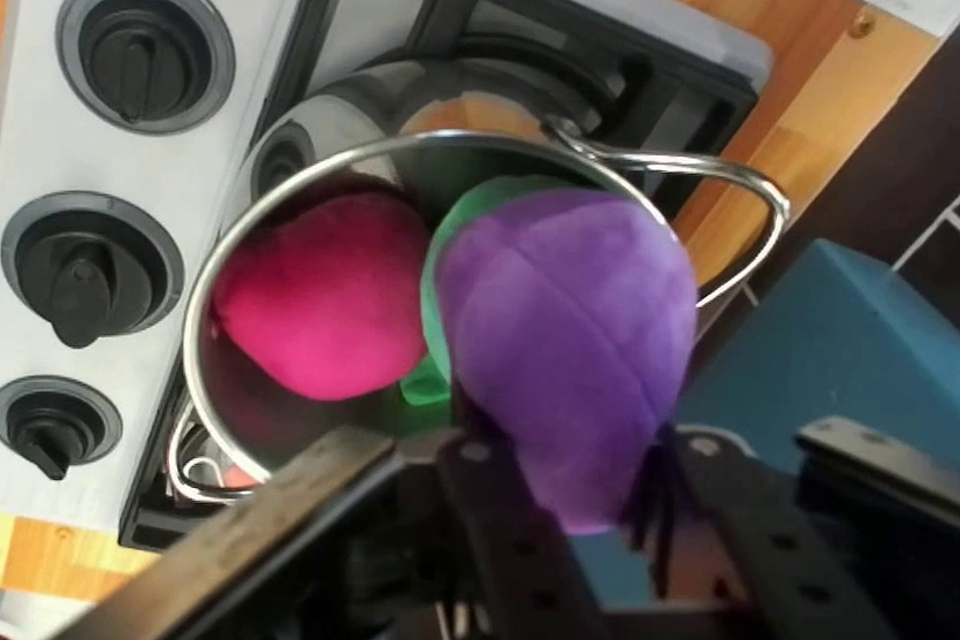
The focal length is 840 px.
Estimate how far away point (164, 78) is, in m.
0.24
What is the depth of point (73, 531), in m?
0.40
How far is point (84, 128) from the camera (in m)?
0.26
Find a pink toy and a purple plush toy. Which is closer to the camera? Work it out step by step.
Pink toy: pixel (326, 297), depth ≈ 22.8 cm
Purple plush toy: pixel (564, 320), depth ≈ 13.3 cm
Comparison: 13.3 < 22.8
Answer: purple plush toy
